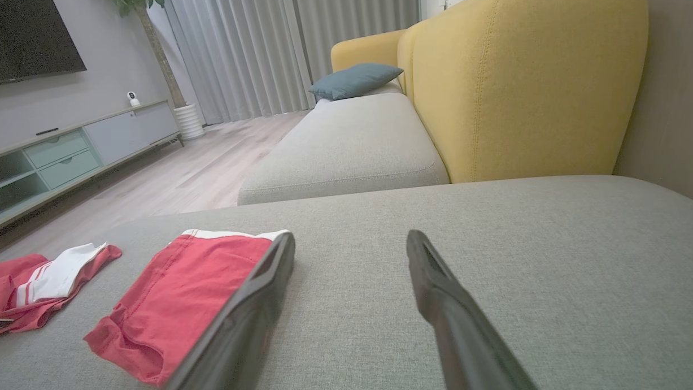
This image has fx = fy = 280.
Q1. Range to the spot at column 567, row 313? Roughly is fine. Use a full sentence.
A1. The depth of the spot at column 567, row 313 is 9in.

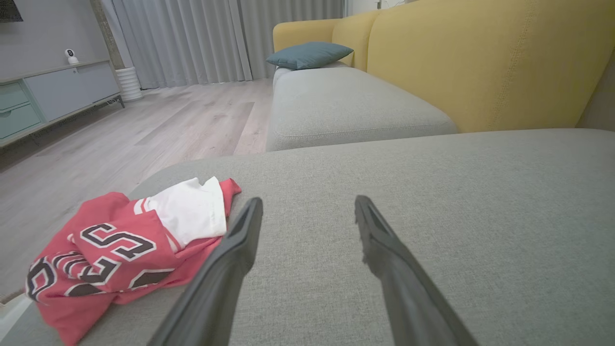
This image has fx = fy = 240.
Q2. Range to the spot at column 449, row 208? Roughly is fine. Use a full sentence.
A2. The depth of the spot at column 449, row 208 is 11in.

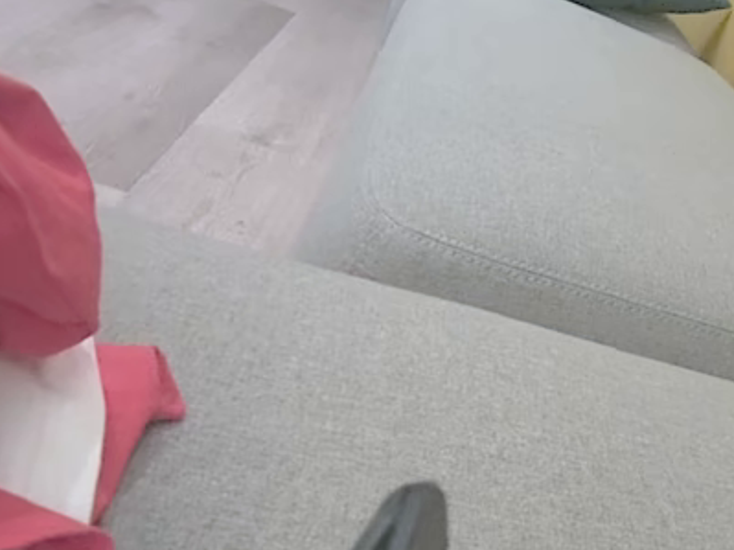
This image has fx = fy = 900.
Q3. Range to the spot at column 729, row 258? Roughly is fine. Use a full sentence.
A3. The depth of the spot at column 729, row 258 is 27in.

